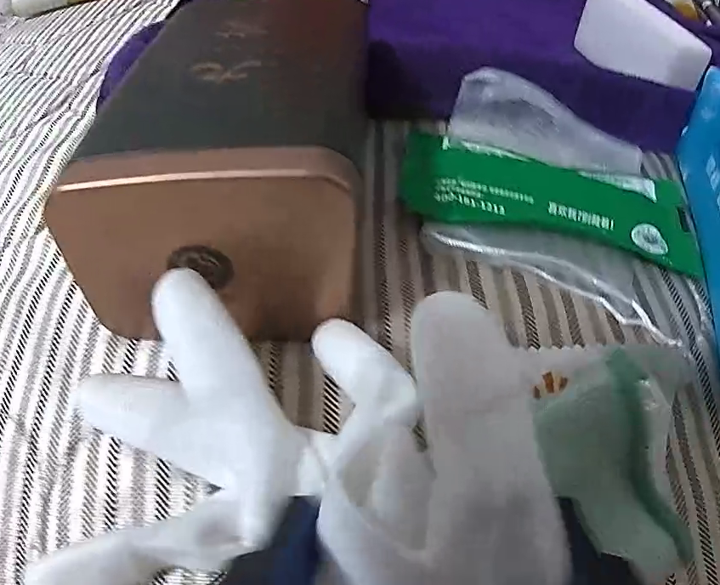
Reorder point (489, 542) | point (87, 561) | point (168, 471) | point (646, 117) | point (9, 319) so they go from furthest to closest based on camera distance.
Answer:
point (646, 117) > point (9, 319) > point (168, 471) > point (87, 561) > point (489, 542)

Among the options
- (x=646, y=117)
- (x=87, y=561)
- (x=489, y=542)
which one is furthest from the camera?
(x=646, y=117)

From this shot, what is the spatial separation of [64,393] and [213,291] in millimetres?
65

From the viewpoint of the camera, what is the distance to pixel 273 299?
0.142 m

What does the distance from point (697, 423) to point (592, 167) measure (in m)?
0.118

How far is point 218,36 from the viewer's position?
0.510ft

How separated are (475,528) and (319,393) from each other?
68mm

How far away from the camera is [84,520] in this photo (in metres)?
0.124

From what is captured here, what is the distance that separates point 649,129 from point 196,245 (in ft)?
0.721

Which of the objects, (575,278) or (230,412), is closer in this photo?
(230,412)

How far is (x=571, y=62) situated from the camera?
0.677 ft

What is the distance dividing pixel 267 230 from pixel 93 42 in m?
0.303

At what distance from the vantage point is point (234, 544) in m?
0.112

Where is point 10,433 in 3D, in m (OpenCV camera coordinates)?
(-0.116, 0.039, 0.139)

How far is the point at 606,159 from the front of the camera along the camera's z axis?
0.211m

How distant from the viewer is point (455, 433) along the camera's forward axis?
10.0 centimetres

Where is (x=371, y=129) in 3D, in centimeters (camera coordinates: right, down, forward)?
(0.3, -7.3, 22.8)

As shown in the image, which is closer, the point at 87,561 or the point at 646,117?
the point at 87,561

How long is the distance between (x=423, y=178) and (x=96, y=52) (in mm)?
259

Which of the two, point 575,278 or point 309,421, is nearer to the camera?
point 309,421

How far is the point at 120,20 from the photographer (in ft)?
1.069

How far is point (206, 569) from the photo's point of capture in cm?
11.4

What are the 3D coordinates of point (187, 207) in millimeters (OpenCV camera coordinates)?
(-40, -20, 117)
